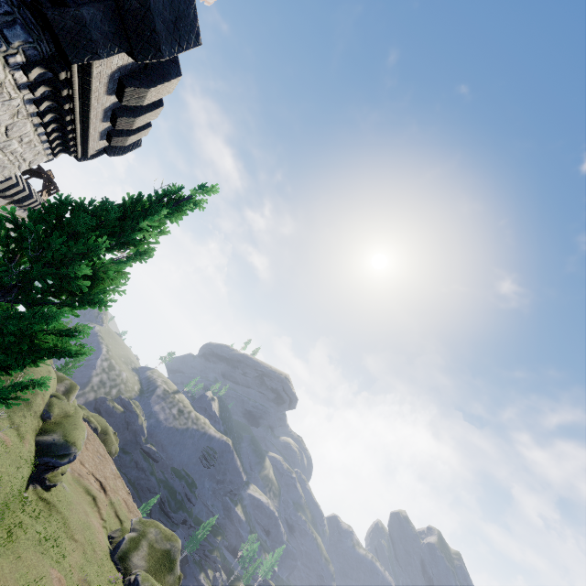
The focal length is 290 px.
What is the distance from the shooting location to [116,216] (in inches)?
200

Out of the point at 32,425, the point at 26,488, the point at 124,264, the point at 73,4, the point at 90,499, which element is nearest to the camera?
the point at 124,264

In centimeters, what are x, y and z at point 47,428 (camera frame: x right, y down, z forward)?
(-2714, 1491, 3234)

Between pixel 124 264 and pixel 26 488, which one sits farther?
pixel 26 488

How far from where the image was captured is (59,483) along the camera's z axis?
31.7 meters

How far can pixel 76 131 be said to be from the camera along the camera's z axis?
10750 mm

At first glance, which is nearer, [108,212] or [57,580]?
[108,212]

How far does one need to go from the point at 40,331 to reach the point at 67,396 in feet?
161

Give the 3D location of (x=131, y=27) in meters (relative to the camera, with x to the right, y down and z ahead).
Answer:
(-3.63, -5.95, 6.58)

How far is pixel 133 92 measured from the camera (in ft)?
29.0

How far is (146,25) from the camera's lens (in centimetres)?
665

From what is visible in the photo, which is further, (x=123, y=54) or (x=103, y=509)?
(x=103, y=509)

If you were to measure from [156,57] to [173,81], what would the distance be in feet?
7.24

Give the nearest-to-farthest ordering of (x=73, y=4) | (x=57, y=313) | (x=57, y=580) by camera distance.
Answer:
(x=57, y=313), (x=73, y=4), (x=57, y=580)

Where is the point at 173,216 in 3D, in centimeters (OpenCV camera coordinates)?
(-248, -158, 607)

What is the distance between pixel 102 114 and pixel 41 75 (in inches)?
128

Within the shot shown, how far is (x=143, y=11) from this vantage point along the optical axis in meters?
6.44

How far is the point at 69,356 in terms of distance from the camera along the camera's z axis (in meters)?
4.65

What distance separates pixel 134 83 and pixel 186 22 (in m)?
2.51

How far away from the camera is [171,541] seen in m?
35.0

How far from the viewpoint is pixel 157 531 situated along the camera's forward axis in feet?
115

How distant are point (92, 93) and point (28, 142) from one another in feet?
14.7

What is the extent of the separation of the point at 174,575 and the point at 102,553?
8312mm
